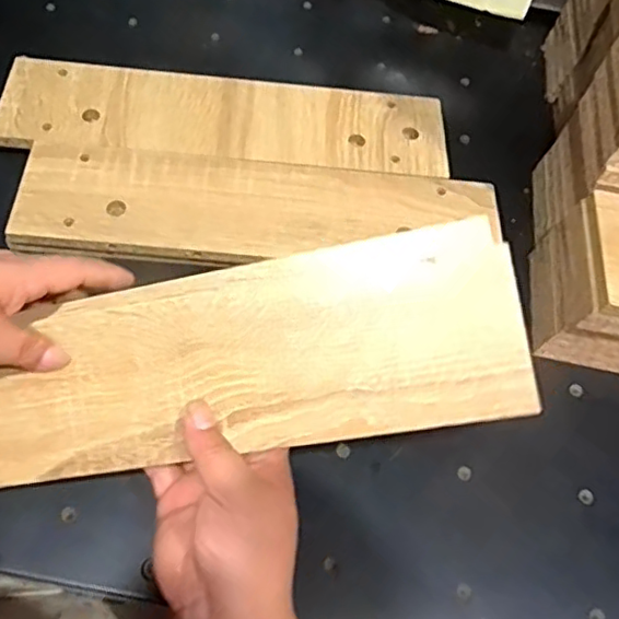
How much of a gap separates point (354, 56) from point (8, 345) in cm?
44.2

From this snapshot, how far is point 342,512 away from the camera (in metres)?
0.43

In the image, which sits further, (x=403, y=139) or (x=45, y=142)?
(x=403, y=139)

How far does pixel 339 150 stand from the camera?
0.53m

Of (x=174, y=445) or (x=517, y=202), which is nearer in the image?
(x=174, y=445)

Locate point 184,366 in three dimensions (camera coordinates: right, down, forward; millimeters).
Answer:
(-71, 32, 362)

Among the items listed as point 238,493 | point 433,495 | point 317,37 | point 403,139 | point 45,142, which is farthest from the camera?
point 317,37

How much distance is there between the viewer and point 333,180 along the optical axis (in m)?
0.52

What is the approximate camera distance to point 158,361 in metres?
0.36

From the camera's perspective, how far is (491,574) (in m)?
0.43

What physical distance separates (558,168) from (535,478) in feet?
0.80

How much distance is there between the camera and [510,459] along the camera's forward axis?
46.1 centimetres

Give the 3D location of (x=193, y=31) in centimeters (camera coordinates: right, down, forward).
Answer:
(-11.2, -26.8, 59.4)

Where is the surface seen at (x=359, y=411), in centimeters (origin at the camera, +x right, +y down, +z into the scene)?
(2.6, 5.4, 35.7)

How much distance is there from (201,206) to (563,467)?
0.32 meters

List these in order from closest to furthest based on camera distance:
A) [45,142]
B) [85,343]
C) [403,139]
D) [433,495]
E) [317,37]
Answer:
[85,343] → [433,495] → [45,142] → [403,139] → [317,37]

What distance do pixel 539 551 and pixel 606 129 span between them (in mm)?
286

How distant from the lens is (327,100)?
553 mm

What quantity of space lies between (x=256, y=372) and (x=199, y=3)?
42.6 centimetres

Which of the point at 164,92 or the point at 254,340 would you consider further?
the point at 164,92

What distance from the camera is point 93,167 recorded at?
0.49 metres

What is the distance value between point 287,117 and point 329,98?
0.05m

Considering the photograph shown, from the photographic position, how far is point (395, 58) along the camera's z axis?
24.61 inches
